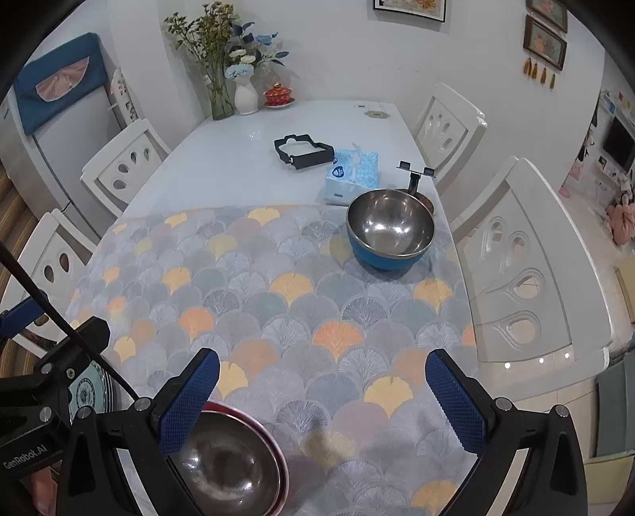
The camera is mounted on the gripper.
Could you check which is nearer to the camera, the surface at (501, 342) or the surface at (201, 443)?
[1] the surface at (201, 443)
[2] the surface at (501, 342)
[1]

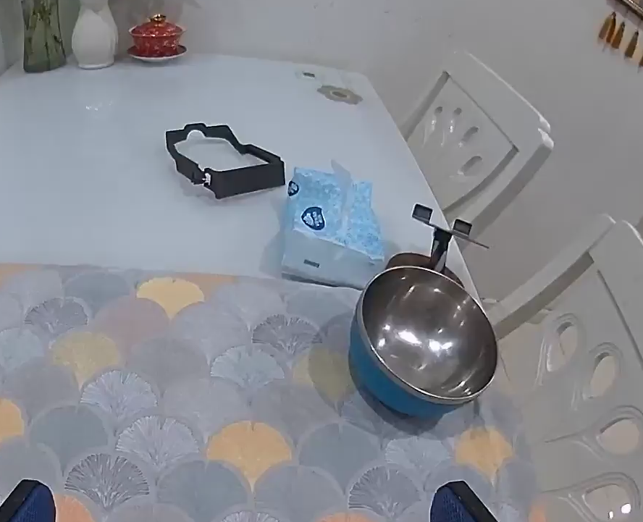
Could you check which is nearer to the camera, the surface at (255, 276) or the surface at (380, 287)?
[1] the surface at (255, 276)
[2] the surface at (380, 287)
[2]

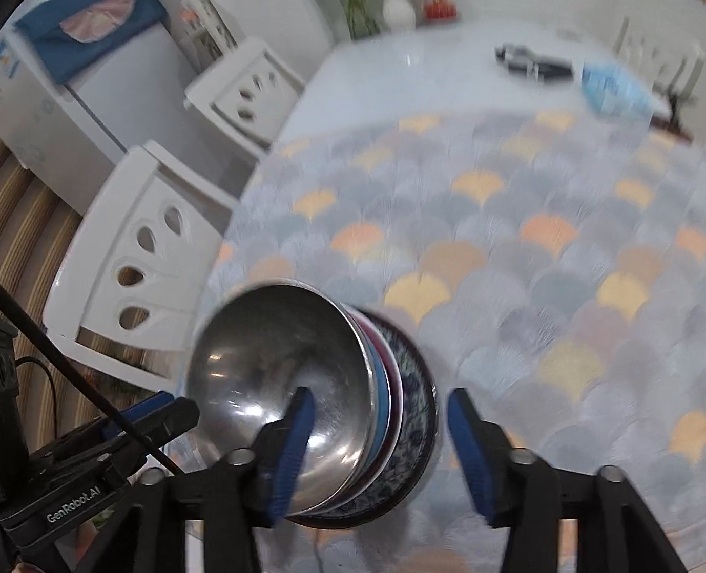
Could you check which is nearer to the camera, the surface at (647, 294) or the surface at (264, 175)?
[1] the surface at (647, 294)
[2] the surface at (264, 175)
[1]

